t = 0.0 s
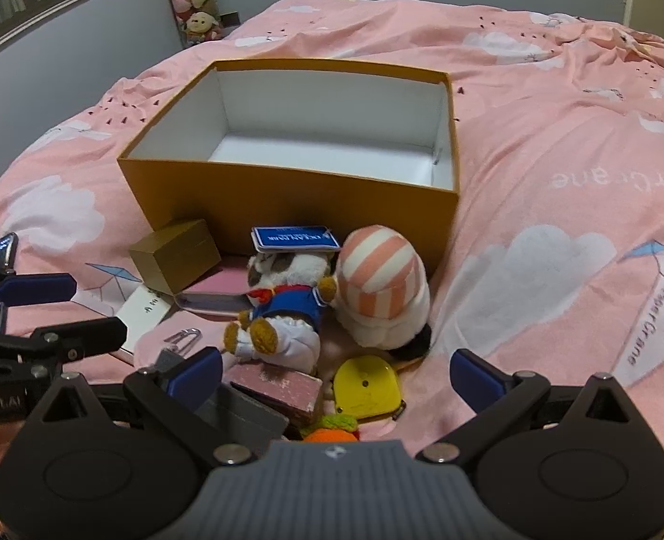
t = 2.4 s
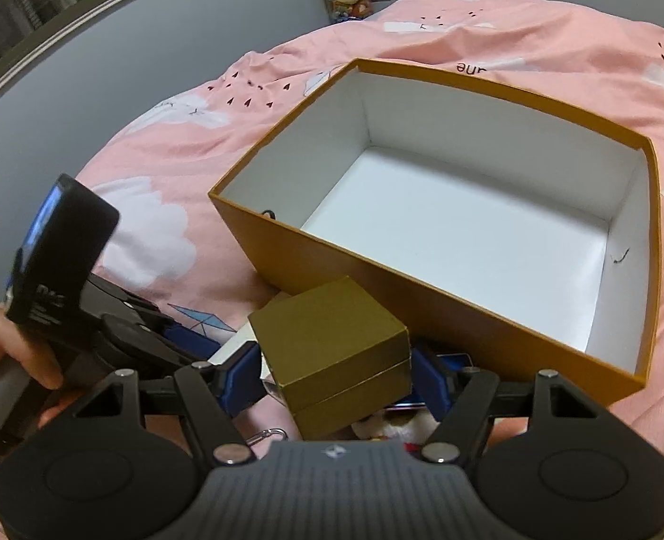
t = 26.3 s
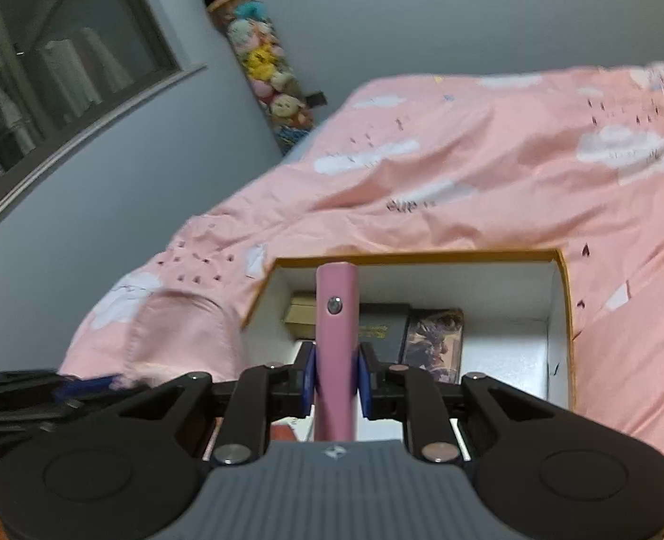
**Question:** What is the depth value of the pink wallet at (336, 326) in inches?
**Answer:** 5.0in

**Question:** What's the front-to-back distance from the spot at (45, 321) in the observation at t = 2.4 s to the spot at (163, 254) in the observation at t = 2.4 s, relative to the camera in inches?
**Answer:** 6.1in

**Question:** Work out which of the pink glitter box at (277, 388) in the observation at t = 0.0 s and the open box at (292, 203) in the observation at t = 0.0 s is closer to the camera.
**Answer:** The pink glitter box

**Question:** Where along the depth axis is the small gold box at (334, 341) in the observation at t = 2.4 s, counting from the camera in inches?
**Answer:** 5.1in

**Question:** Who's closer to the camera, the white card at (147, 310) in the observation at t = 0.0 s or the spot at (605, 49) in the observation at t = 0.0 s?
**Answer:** The white card at (147, 310) in the observation at t = 0.0 s

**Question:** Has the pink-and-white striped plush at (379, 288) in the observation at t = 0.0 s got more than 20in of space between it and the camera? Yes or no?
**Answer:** No

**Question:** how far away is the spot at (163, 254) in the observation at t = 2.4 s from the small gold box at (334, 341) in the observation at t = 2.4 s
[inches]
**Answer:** 8.4in

